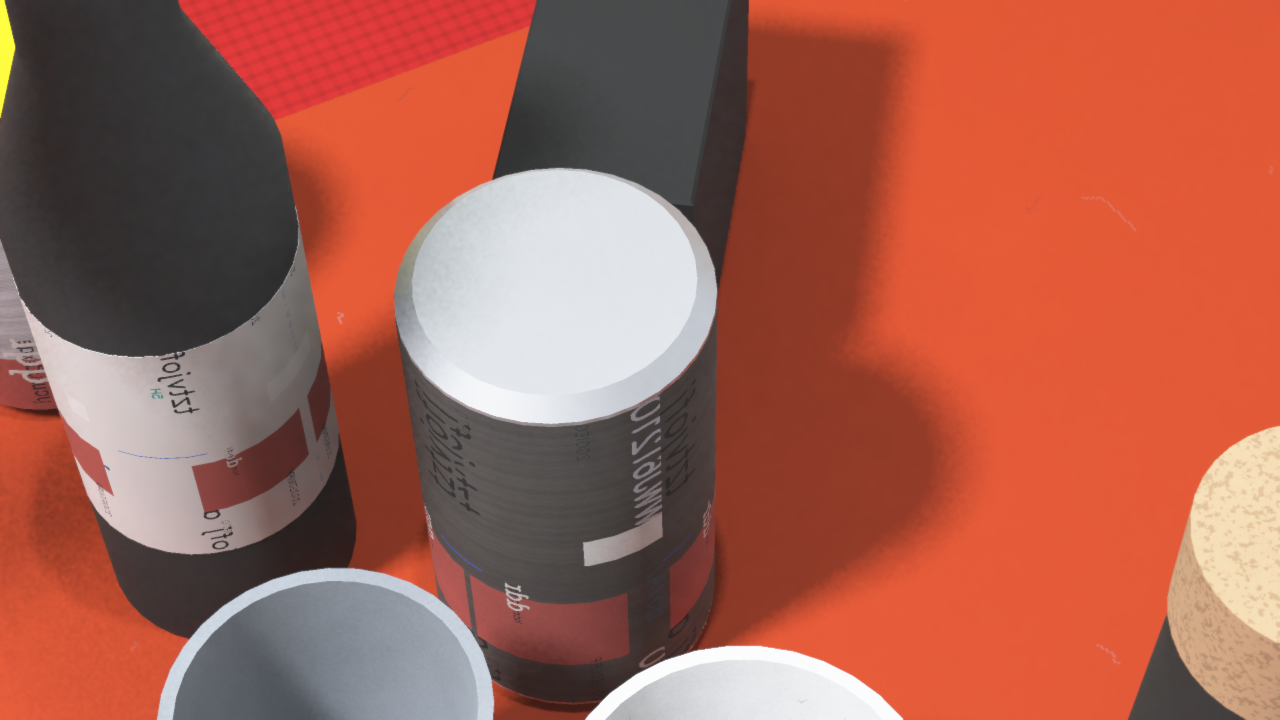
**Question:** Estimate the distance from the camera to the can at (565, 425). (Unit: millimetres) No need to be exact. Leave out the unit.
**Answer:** 513

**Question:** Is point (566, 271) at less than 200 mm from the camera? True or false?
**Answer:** False

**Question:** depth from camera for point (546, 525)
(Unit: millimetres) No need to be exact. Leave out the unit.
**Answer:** 542

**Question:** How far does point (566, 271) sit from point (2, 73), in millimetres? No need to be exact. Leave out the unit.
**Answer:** 155

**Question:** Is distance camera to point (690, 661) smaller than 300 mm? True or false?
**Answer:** False

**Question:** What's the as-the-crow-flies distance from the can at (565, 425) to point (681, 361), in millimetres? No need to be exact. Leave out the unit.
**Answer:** 27

